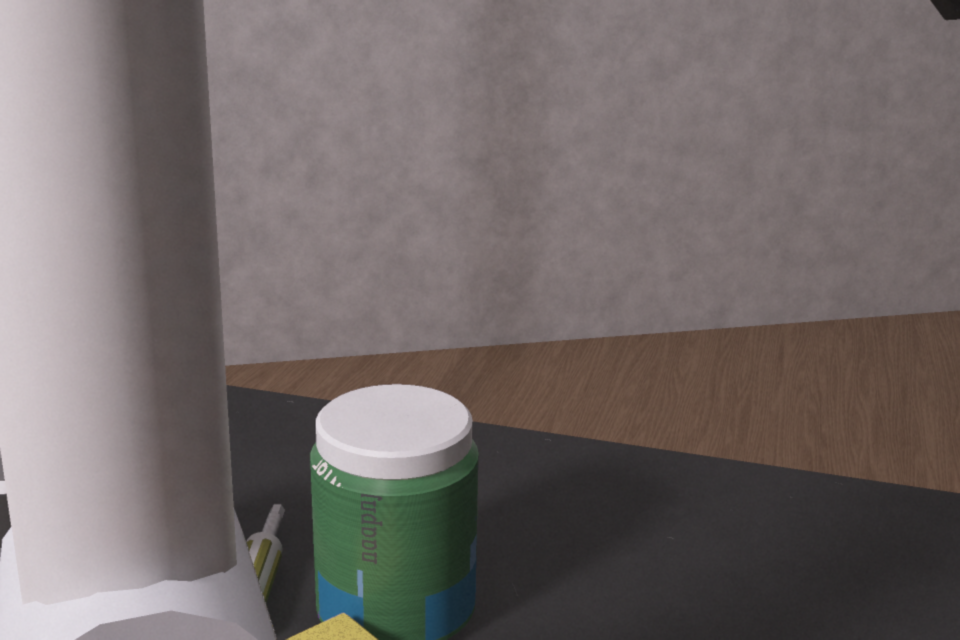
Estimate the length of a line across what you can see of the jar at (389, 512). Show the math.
Real size ≈ 7.9 cm
Opposite edges: (312, 512), (476, 512)
Apparent size = 476 - 312 = 164 px
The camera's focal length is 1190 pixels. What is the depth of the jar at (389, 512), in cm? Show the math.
Distance from the camera = focal length * real size / apparent size = 1190 * 7.9 / 164 = 57.3 cm
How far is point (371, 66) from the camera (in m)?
2.873
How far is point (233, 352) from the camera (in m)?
3.068
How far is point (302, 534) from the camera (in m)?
0.680
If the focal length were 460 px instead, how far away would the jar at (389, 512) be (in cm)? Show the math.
Distance from the camera = focal length * real size / apparent size = 460 * 7.9 / 164 = 22.2 cm
